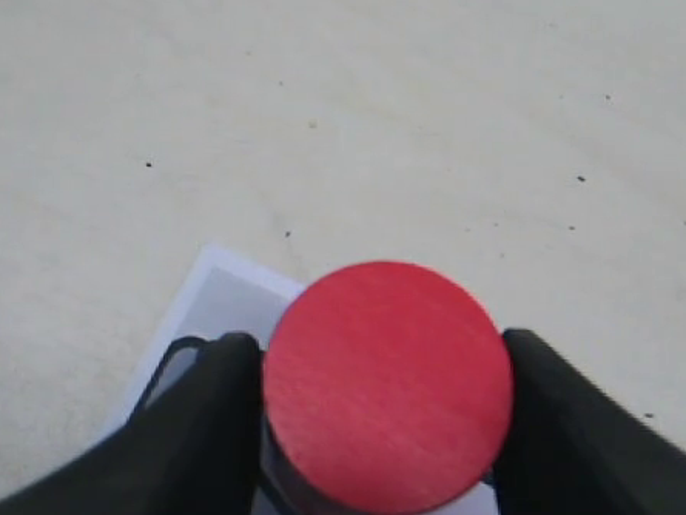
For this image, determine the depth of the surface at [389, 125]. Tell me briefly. Somewhere near 0.179 meters.
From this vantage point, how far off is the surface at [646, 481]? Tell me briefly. Somewhere near 0.075 meters.
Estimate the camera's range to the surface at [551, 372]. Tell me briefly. I'd say 0.101 meters.
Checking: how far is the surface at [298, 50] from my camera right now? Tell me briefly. 0.185 meters, roughly.
